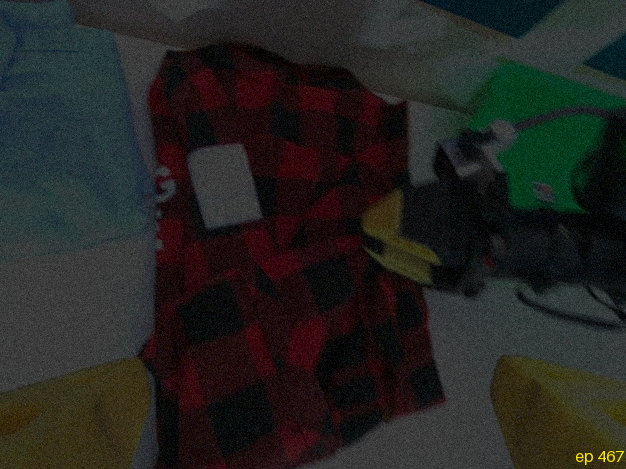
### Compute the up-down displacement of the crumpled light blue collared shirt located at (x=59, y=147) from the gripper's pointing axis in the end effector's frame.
0.9 centimeters up.

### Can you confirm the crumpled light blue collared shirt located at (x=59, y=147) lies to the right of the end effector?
Nope.

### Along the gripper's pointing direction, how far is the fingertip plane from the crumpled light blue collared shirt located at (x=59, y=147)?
20.8 centimeters.

